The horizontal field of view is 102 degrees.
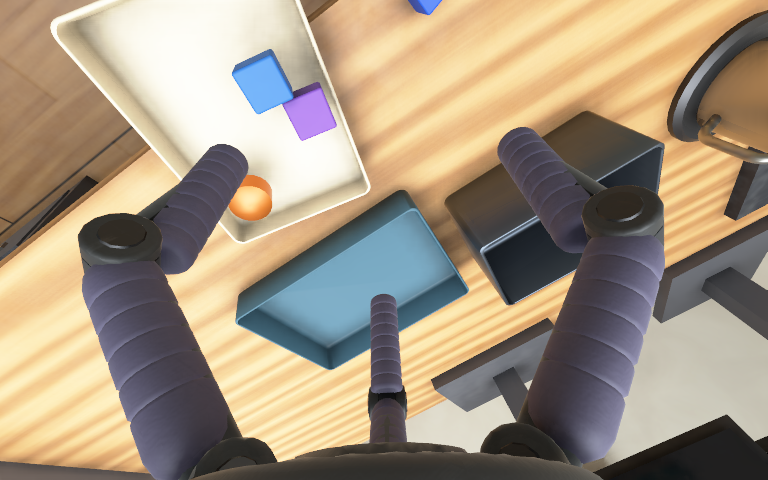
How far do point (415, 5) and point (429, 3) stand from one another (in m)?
0.017

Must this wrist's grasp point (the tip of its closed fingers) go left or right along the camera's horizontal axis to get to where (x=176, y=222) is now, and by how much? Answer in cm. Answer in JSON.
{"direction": "left", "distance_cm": 4.7}

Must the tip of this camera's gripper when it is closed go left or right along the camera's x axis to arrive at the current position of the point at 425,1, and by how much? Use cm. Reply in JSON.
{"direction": "right", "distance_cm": 3.4}

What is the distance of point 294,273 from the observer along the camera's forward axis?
1.216 ft

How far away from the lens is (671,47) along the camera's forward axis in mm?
346

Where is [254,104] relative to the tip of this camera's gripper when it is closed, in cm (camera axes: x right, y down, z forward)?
(-8.8, -8.5, 9.0)

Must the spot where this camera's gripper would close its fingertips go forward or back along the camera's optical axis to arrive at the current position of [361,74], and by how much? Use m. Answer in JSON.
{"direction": "forward", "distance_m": 0.152}

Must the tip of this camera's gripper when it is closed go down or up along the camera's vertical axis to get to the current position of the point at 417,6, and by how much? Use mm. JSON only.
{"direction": "up", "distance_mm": 173}

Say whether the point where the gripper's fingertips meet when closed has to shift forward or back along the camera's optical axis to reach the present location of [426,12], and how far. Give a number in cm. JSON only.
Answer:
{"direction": "forward", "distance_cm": 11.0}

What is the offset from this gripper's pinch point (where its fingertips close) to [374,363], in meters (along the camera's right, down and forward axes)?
(-0.001, 0.065, 0.010)

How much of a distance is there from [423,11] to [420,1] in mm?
10

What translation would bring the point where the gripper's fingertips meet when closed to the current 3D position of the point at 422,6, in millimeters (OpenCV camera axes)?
(32, -166, 107)

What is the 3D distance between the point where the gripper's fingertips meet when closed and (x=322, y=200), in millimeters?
215

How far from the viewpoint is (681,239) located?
0.623 meters

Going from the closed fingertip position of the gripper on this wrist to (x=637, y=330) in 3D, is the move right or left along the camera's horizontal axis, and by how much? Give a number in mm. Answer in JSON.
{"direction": "right", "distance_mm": 47}

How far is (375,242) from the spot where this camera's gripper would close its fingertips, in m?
0.282

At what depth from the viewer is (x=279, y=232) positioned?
36.6cm

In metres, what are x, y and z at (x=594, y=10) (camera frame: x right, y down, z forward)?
(0.202, -0.220, 0.299)

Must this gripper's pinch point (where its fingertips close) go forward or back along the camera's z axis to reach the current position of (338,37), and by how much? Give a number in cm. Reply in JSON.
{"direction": "forward", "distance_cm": 13.0}
